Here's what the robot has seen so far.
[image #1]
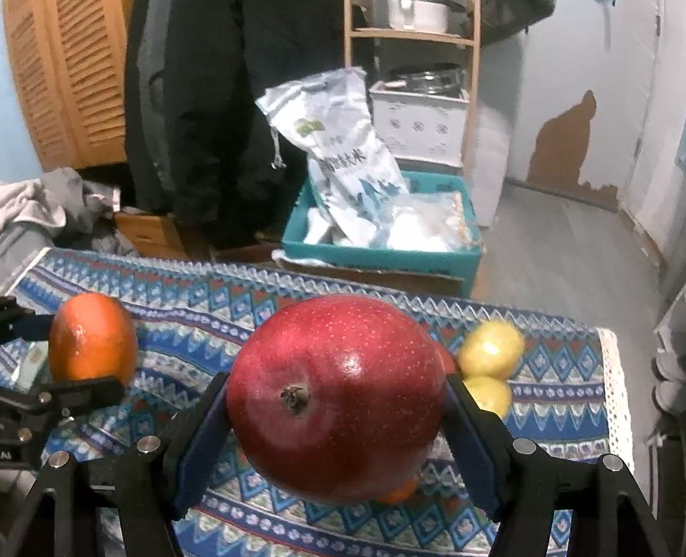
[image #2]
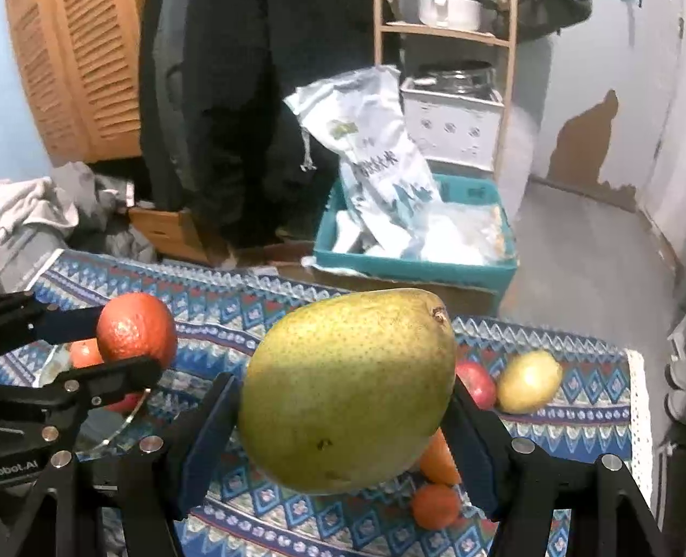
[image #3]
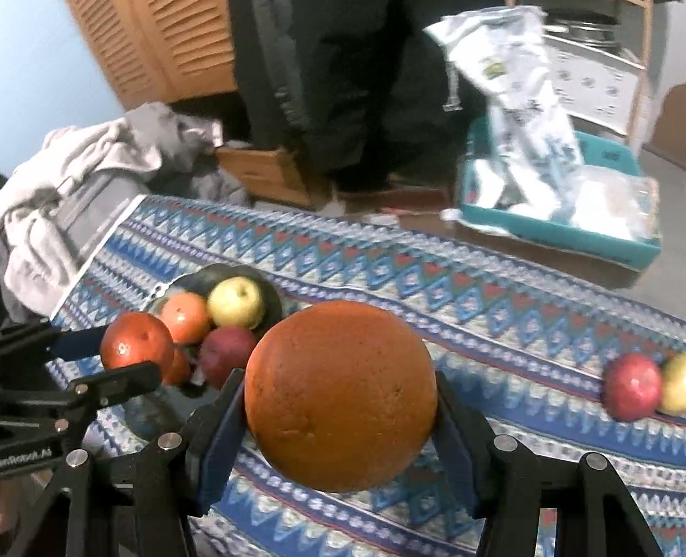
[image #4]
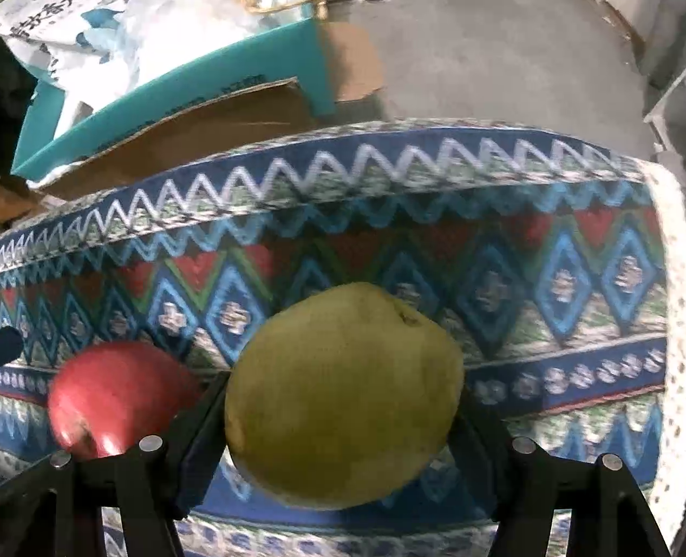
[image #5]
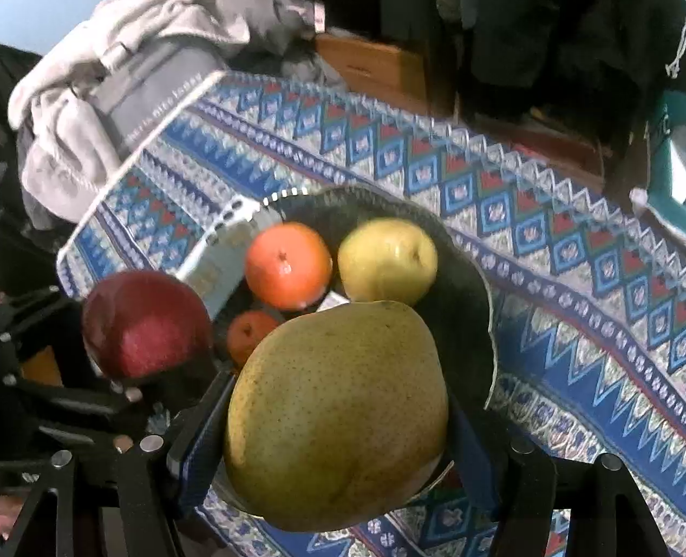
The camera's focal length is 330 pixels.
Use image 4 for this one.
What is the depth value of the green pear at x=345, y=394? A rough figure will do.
74 mm
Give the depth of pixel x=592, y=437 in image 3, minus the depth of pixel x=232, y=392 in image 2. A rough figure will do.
139 mm
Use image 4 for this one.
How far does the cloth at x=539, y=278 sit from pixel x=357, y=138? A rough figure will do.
96 mm
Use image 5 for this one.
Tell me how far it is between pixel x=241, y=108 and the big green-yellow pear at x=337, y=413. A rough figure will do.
407 mm
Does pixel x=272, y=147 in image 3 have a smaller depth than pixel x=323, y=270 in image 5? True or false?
false
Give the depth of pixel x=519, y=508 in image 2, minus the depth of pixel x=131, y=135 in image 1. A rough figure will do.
-595 mm
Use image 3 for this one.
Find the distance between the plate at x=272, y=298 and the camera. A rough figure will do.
359 mm
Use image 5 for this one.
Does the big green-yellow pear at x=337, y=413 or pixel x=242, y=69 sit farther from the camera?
pixel x=242, y=69
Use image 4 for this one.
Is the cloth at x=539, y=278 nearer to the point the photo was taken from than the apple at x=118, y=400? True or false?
false
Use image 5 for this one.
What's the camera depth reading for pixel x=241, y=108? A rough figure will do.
371 mm
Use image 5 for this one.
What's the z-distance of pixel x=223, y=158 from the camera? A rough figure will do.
371 mm
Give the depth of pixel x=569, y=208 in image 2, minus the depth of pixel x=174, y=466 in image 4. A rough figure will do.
1198 mm
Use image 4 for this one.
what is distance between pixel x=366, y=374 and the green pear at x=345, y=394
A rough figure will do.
7 mm
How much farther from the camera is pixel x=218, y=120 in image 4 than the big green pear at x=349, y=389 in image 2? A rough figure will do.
179 mm
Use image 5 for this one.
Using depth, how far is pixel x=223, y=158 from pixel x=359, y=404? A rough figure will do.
374 mm
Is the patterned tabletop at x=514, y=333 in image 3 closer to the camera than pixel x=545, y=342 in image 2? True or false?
true
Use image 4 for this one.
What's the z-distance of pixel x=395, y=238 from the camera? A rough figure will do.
132 mm
